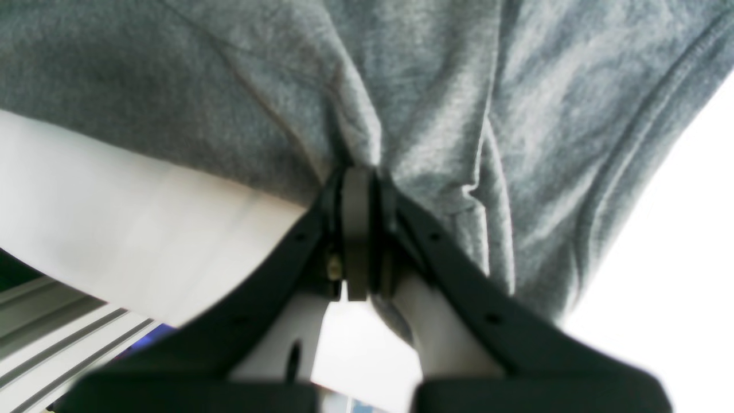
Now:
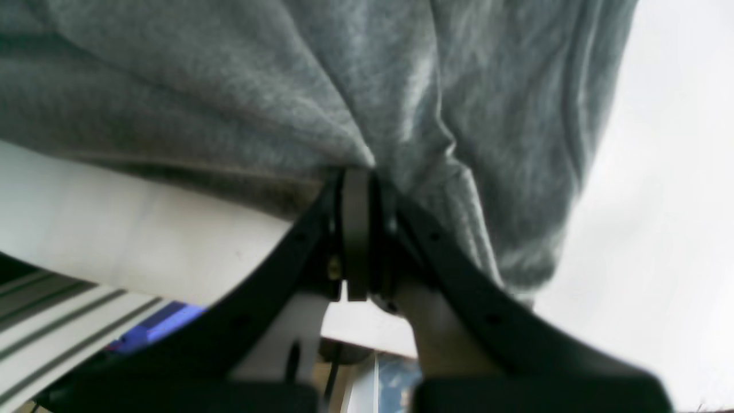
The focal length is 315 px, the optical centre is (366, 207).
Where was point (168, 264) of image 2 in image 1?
hidden
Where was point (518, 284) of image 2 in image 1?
hidden
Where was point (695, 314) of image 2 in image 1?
out of view
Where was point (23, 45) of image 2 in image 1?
[115, 99]
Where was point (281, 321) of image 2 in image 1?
on the gripper
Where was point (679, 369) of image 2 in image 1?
out of view
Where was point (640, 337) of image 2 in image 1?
out of view
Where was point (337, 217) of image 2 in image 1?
on the gripper
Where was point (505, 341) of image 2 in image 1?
on the gripper
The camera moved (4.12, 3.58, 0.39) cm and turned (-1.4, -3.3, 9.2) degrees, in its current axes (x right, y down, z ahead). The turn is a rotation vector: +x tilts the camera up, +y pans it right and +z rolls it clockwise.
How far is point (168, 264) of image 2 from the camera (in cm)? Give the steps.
Match in image 1: hidden, so can't triangulate
Depth ≈ 16.0 cm
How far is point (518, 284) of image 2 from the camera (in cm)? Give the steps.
Match in image 1: hidden, so can't triangulate
Depth ≈ 14.0 cm
